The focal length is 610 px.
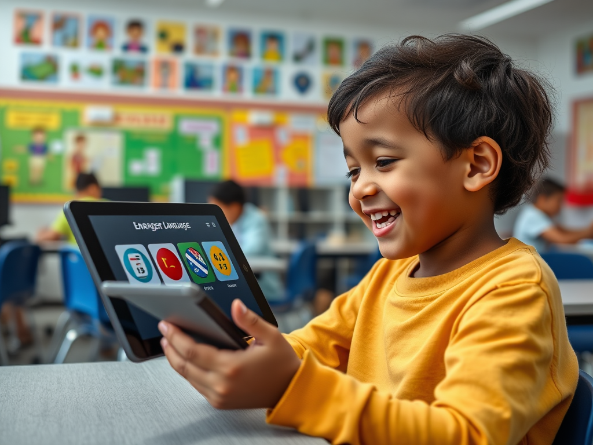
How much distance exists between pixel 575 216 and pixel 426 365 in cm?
685

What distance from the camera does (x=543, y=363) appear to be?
0.61 metres

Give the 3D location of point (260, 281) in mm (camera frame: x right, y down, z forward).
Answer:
(-206, 341, 3508)

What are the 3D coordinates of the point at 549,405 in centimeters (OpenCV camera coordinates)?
(27, 20, 65)

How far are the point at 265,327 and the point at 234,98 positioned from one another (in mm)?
6241

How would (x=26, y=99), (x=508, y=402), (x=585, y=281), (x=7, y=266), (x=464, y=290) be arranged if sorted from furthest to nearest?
(x=26, y=99) > (x=7, y=266) > (x=585, y=281) > (x=464, y=290) > (x=508, y=402)

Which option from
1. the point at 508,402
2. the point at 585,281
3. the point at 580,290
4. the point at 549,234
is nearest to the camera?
the point at 508,402

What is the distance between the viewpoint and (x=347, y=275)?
656 centimetres

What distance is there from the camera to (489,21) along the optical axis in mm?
6508

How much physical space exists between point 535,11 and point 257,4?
9.69ft

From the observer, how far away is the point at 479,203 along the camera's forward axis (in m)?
0.77

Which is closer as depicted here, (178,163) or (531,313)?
(531,313)

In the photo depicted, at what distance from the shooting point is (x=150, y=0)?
6262 millimetres

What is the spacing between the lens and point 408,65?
2.57 feet

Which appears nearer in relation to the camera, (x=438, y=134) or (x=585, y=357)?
(x=438, y=134)

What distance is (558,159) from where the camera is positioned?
23.0ft

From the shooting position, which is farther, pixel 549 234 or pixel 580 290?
pixel 549 234

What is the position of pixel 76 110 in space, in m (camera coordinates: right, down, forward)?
(-2.24, -1.13, 6.16)

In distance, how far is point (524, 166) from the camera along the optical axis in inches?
30.5

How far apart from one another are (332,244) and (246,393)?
14.9 ft

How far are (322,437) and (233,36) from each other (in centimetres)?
648

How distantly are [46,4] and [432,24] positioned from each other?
4178 millimetres

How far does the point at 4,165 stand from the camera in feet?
19.6
